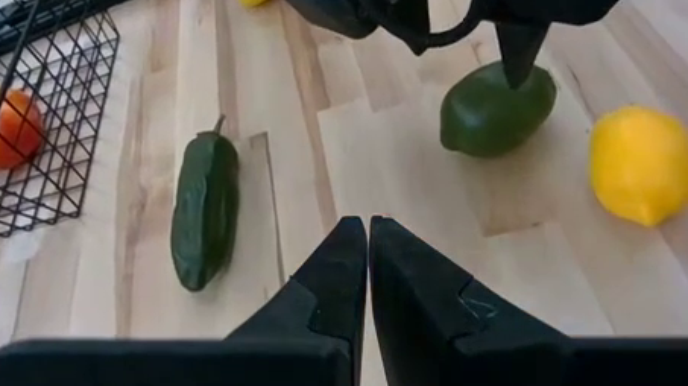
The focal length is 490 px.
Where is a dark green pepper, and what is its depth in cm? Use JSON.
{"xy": [207, 189], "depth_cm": 35.5}
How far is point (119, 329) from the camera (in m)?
0.35
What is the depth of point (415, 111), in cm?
36.8
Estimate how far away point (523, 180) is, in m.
0.31
